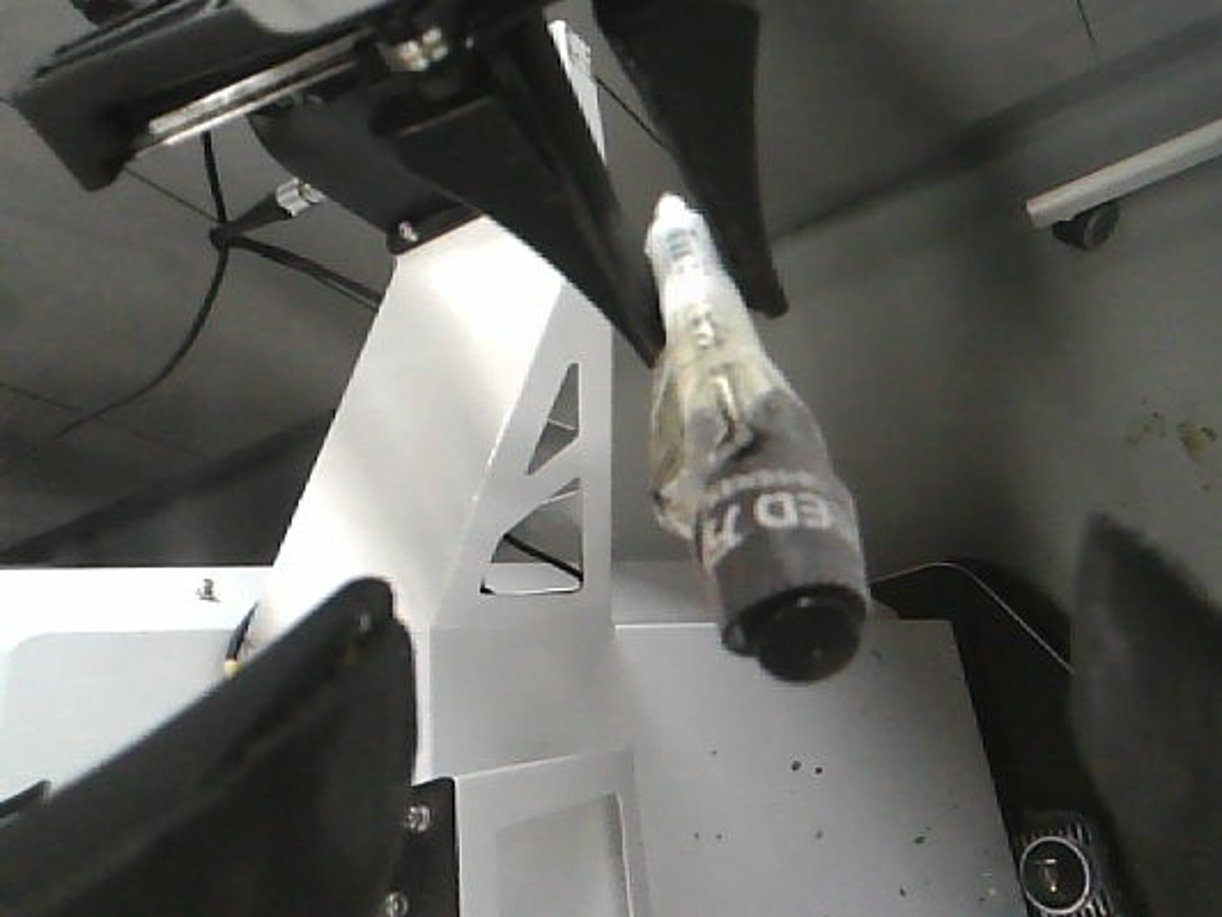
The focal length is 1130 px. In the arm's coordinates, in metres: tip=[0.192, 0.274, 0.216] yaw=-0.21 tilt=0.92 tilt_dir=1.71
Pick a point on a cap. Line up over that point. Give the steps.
Cap: pixel (798, 633)
Going straight down, the gripper lands at: (797, 671)
Gap right in the image ~ 0.000 m
Gap up in the image ~ 0.004 m
Image right, in the arm's axes = (cos(yaw), sin(yaw)) = (cos(-0.21), sin(-0.21)) = (0.978, -0.208)
Image up, in the arm's axes = (-sin(yaw), cos(yaw)) = (0.208, 0.978)
Move = gap right * image right + gap up * image up = 0.000 * (0.978, -0.208) + 0.004 * (0.208, 0.978) = (0.001, 0.004) m
New position = tip + move = (0.192, 0.274) + (0.001, 0.004) = (0.193, 0.278) m
Distance to move = sqrt(0.001**2 + 0.004**2) = 0.004 m
Lined up to begin with (within 0.02 m)? 0.004 < 0.02, so yes
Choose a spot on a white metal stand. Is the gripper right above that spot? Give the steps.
White metal stand: pixel (531, 483)
Going straight down, the gripper lands at: (797, 671)
Gap right in the image ~ -0.246 m
Gap up in the image ~ 0.159 m
Image right, in the arm's axes = (cos(yaw), sin(yaw)) = (cos(-0.21), sin(-0.21)) = (0.978, -0.208)
Image up, in the arm's axes = (-sin(yaw), cos(yaw)) = (0.208, 0.978)
Move = gap right * image right + gap up * image up = -0.246 * (0.978, -0.208) + 0.159 * (0.208, 0.978) = (-0.208, 0.207) m
New position = tip + move = (0.192, 0.274) + (-0.208, 0.207) = (-0.016, 0.481) m
Distance to move = sqrt((-0.208)**2 + 0.207**2) = 0.293 m
Lined up (within 0.02 m)? 0.293 >= 0.02, so no
